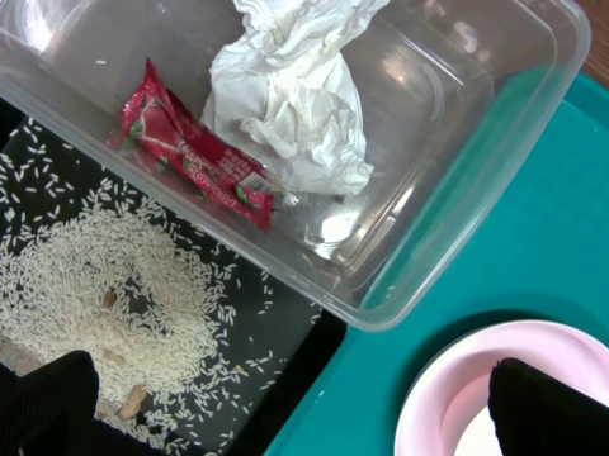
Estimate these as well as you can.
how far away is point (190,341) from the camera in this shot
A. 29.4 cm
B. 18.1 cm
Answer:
A
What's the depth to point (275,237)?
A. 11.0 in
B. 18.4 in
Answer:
A
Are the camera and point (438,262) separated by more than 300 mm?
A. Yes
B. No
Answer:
B
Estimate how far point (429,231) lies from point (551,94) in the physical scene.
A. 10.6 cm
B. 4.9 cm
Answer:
A
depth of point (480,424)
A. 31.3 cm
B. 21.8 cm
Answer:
A
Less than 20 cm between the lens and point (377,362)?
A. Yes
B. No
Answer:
B
